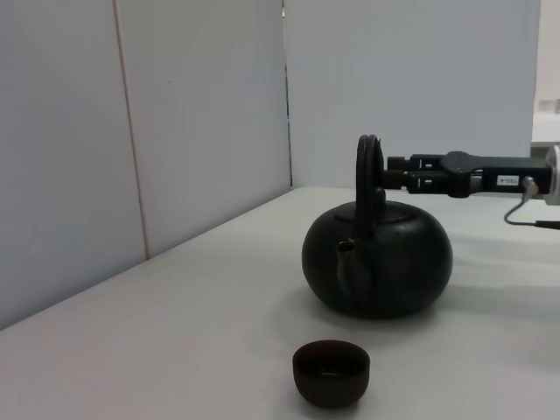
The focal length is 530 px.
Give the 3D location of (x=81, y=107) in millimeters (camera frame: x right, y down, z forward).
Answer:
(-200, -110, 561)

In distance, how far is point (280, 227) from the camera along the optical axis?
2.498 ft

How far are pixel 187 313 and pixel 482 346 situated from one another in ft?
0.85

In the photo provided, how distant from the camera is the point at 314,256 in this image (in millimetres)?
470

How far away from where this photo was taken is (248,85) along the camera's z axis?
2.777 ft

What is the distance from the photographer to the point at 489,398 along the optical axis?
35.3 centimetres

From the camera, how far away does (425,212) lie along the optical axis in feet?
1.57

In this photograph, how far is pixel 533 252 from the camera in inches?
23.70

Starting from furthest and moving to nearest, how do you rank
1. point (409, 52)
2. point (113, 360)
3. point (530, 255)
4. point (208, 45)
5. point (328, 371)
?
point (409, 52), point (208, 45), point (530, 255), point (113, 360), point (328, 371)

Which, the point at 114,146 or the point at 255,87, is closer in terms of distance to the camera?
the point at 114,146

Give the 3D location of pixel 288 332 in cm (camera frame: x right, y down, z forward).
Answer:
(1.2, 10.3, 45.7)

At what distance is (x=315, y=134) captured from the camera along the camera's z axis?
0.97m

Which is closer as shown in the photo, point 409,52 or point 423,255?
point 423,255

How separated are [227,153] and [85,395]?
18.80 inches

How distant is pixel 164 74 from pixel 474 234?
1.433 ft

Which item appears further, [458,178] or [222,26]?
[222,26]

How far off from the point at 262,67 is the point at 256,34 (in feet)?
0.17

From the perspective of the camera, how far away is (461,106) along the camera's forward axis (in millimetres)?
836

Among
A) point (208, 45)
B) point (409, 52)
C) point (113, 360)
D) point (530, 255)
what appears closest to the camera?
point (113, 360)

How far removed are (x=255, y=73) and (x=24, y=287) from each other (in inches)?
19.68

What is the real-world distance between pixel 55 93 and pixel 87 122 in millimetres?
47

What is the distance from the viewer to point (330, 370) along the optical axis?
37.8 cm

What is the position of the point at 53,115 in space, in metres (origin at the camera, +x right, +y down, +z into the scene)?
(-0.218, -0.096, 0.532)
